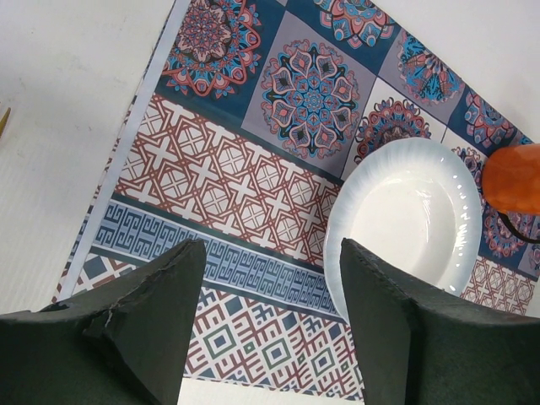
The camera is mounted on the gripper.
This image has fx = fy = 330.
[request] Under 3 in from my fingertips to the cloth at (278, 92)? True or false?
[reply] False
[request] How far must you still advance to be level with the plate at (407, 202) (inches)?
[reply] 6.1
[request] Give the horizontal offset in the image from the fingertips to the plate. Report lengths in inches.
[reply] right: 5.9
